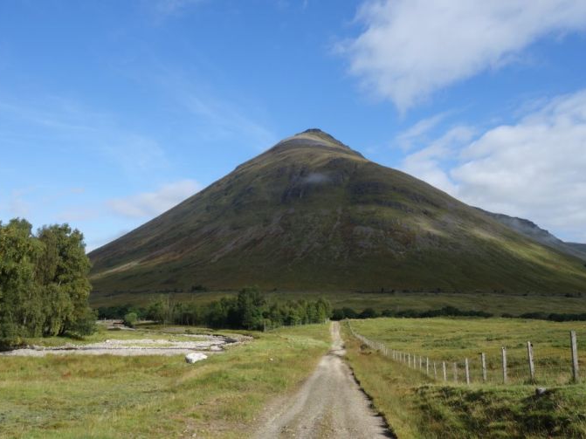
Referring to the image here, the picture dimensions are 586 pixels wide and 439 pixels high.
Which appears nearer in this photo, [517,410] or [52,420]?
[517,410]

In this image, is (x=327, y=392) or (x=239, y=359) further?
(x=239, y=359)

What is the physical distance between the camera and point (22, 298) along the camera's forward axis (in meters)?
72.8

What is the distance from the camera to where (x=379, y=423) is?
70.1 feet

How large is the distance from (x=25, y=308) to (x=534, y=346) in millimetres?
73539

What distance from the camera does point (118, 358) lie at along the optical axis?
57.7 meters

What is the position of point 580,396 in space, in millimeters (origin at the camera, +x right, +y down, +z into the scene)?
(9360, 5776, 15271)

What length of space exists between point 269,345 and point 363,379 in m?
41.1

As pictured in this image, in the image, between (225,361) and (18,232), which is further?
(18,232)

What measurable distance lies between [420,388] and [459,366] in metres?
19.9

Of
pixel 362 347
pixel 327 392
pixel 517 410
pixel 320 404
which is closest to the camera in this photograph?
pixel 517 410

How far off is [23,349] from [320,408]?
6236 centimetres

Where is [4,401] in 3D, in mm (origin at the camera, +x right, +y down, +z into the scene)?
(-17089, 10783, 28496)

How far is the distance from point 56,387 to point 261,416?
64.9 ft

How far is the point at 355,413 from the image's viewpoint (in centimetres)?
2404

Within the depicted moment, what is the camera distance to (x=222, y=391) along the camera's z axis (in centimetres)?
2953

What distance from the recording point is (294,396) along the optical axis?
2974 centimetres

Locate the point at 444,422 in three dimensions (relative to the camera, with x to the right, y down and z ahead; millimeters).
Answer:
(6264, 8432, 19536)

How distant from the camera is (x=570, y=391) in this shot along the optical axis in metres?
16.0

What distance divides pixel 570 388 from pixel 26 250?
234ft

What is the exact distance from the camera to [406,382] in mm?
33814

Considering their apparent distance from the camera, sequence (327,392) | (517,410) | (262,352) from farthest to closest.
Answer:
(262,352) > (327,392) > (517,410)

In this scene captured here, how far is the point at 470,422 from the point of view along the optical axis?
1849cm
